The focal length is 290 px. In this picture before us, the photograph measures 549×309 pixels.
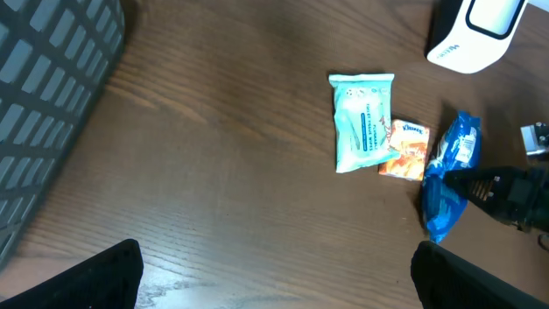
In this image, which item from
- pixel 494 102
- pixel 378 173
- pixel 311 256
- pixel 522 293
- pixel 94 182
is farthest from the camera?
pixel 494 102

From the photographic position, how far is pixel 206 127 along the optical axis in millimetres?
348

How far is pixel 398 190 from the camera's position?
0.400 meters

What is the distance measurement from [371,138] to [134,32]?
32.0cm

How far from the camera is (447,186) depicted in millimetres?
378

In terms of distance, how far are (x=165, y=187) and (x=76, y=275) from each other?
274mm

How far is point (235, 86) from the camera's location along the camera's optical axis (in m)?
0.360

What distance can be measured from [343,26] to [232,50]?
0.163 m

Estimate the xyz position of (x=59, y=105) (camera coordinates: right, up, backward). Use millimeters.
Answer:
(-185, 42, -243)

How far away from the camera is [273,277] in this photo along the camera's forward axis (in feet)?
1.153

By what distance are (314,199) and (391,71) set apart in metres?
0.218

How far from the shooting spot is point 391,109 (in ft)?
1.334

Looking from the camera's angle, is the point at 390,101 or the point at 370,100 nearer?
the point at 370,100

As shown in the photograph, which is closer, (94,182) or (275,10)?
(94,182)

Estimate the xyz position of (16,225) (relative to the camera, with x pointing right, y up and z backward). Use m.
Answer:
(-0.248, -0.068, -0.270)

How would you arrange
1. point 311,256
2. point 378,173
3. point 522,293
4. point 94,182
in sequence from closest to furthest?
point 522,293 < point 94,182 < point 311,256 < point 378,173

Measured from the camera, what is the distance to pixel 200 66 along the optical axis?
35.2 cm

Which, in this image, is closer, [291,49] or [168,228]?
[168,228]

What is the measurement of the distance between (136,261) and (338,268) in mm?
322

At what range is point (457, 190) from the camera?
0.369 metres

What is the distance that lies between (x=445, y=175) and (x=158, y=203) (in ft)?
1.218

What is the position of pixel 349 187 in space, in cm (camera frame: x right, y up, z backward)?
(10.2, -4.5, -38.4)

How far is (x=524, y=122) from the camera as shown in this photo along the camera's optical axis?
0.462 metres
